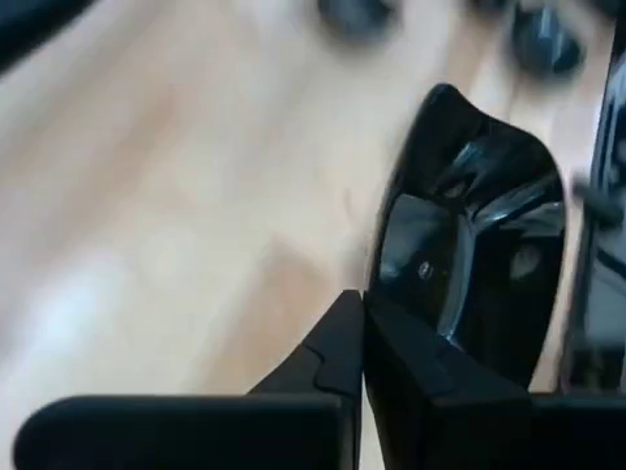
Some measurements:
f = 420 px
The estimated depth of point x=387, y=342 from the camera is 7.7 centimetres.
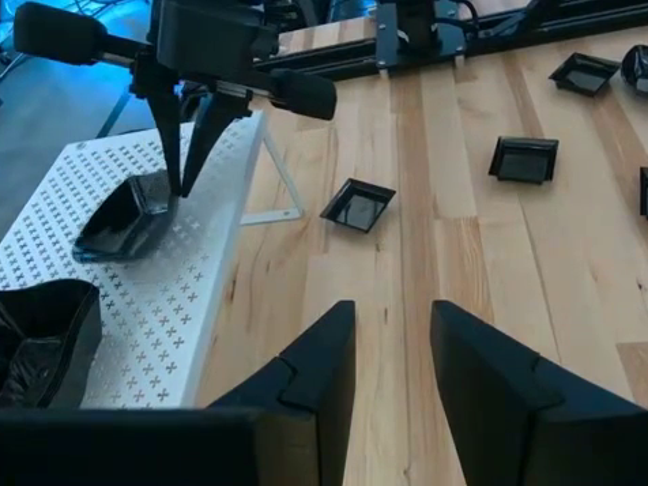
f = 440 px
The estimated depth of the dish at x=124, y=222 from the camera is 33.1 centimetres.
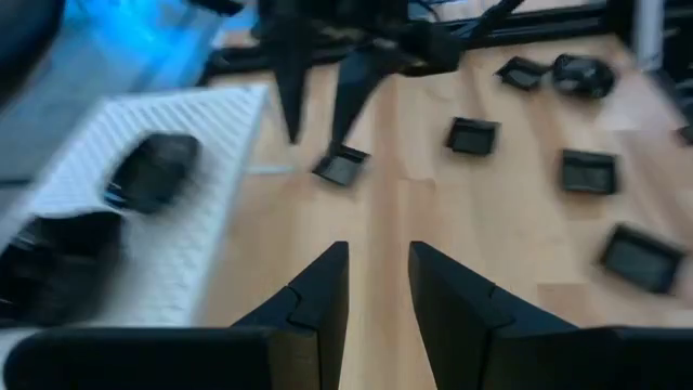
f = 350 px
The estimated depth of point x=38, y=154 from the camera is 207.0 centimetres.
